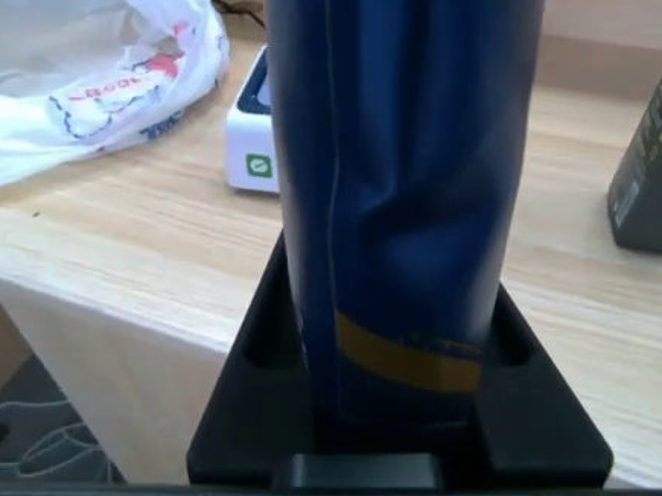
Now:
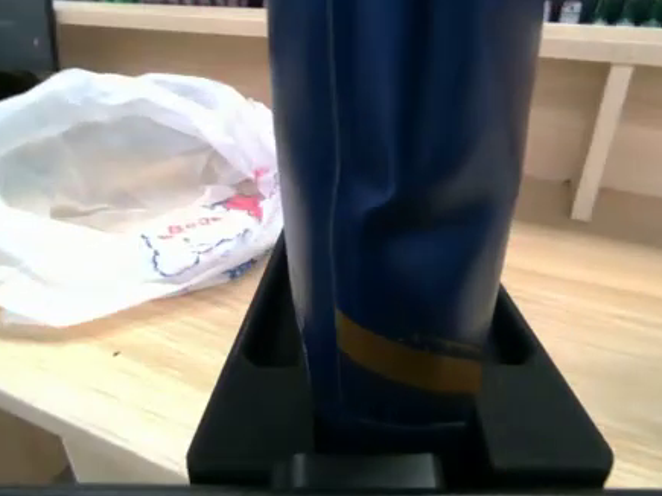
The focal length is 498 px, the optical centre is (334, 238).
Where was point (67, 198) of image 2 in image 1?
out of view
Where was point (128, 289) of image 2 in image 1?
[42, 153]
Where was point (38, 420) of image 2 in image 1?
out of view
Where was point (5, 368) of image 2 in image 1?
out of view
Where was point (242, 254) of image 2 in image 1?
[158, 112]
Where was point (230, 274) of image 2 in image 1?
[148, 134]
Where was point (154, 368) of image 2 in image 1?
[76, 226]
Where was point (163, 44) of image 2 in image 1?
out of view
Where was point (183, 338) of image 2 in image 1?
[104, 198]
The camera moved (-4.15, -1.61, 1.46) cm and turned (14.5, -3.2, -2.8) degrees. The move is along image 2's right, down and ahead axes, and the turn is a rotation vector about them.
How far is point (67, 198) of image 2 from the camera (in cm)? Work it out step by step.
In image 1: out of view, so can't triangulate
Estimated depth ≈ 52.8 cm
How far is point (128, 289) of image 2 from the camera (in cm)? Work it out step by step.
In image 1: (42, 153)
Lens distortion: small
Corrected for the turn = (42, 153) rotated by (-14.5, 3.2, 2.8) degrees = (83, 268)
Disparity in x = 83 - 128 = -45 px
Pixels from centre = 83 - 334 = -251 px
Depth = (focal length × move right - pixels from centre × move ahead) / disparity = (498 × (-4.15) - (-251) × 1.46) / (-45) = (-2066.7 - (-366.46)) / (-45) = -1700.24 / (-45) = 37.8 cm
